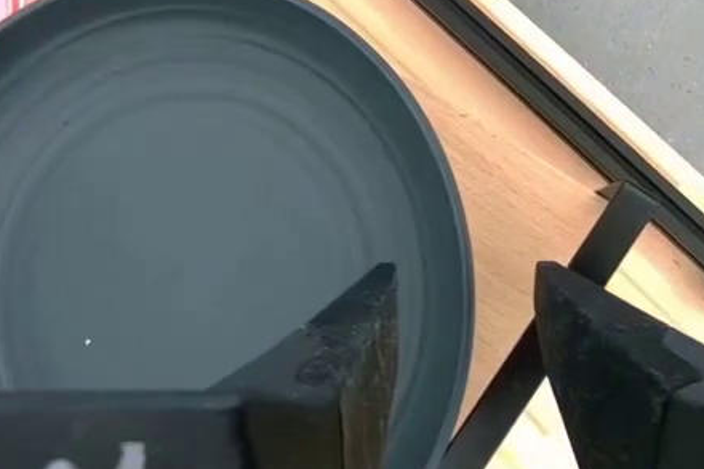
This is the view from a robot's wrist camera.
Operator: What is the distance between the camera and the black plate at pixel (180, 159) (m)? Tell me briefly.
Robot: Estimated at 0.178m.
Operator: left shift needed to align gripper with the black plate at pixel (180, 159)? Answer yes or no.
Robot: yes
